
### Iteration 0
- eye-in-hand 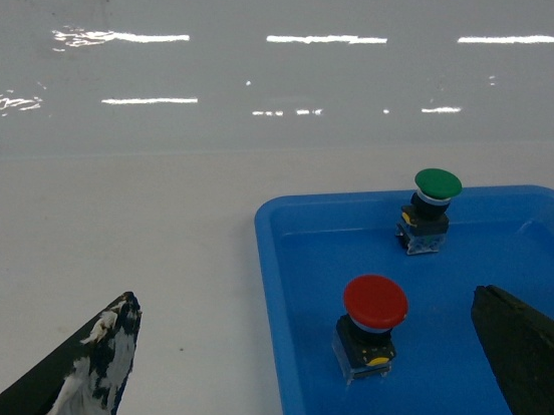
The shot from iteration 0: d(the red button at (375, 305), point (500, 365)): 15 cm

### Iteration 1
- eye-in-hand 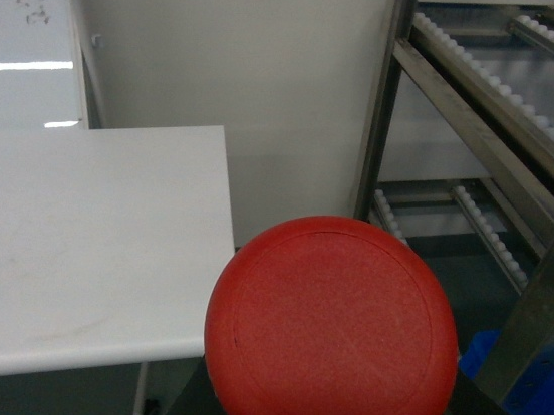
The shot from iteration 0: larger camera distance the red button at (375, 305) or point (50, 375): the red button at (375, 305)
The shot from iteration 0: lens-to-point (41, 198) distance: 42 cm
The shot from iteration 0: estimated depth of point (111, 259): 36 cm
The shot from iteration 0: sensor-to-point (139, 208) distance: 42 cm
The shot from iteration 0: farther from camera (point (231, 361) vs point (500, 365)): point (231, 361)
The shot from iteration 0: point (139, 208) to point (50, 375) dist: 36 cm
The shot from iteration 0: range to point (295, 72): 50 cm
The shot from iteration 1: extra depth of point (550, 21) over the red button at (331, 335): 104 cm
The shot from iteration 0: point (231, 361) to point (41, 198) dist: 28 cm
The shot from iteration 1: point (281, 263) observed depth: 6 cm
